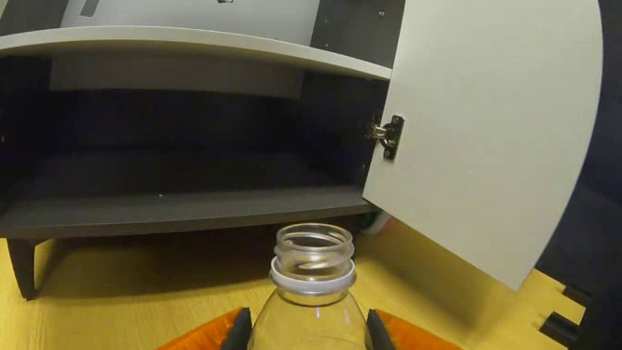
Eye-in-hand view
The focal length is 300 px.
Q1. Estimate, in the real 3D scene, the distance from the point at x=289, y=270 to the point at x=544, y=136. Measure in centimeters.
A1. approx. 23.3 centimeters

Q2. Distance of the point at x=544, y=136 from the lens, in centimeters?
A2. approx. 19.2 centimeters

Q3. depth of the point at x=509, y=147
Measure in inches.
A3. approx. 8.7 inches

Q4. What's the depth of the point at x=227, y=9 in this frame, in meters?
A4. approx. 0.447 meters

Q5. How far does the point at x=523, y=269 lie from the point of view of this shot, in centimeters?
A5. approx. 20.1 centimeters

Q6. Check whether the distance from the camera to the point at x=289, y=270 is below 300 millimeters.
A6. yes

